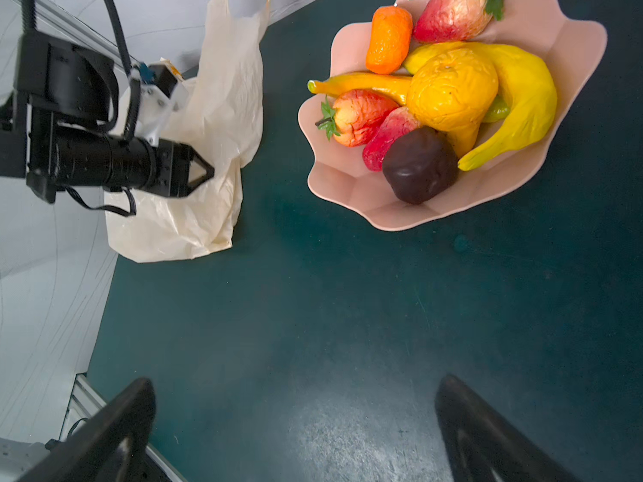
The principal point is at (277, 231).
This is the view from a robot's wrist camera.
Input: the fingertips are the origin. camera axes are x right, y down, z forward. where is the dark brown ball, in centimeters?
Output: (10.9, -9.7, 14.6)
